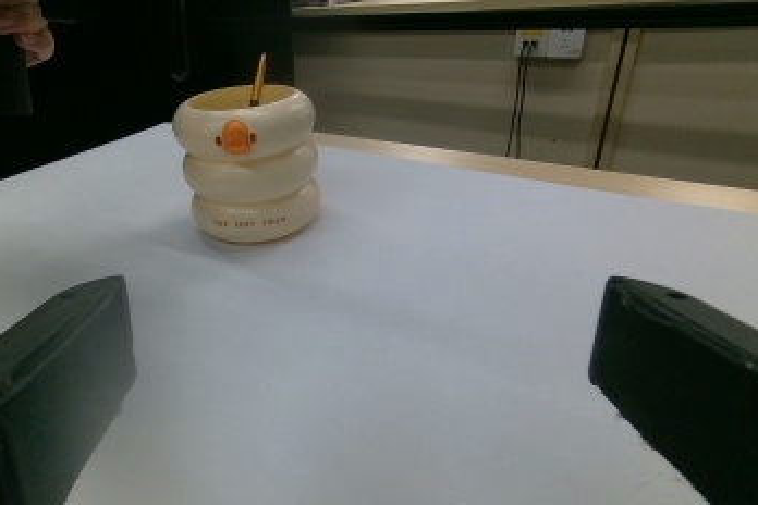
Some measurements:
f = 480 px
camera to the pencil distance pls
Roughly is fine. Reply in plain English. The camera is separated from the pencil by 37 cm.
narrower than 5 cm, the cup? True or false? False
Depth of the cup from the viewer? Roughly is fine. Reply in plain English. The cup sits 30 cm from the camera.
